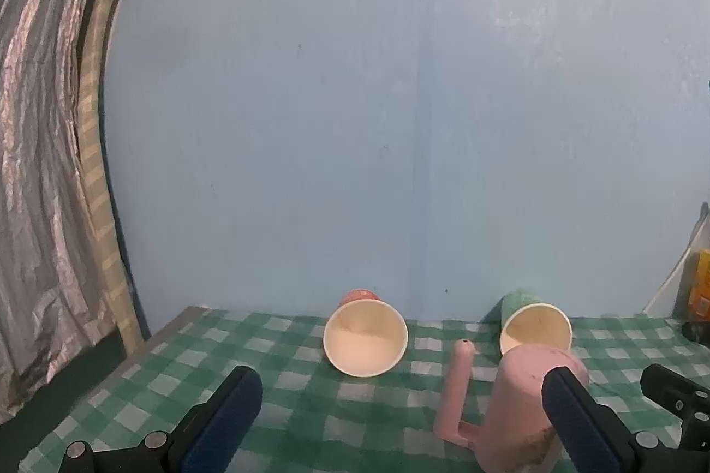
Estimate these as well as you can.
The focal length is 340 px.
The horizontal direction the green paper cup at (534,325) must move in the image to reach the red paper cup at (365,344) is left.
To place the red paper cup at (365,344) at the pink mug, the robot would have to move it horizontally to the right in the image.
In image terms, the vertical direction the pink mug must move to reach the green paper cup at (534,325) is up.
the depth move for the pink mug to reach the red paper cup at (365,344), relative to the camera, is farther
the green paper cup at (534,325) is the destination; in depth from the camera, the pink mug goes farther
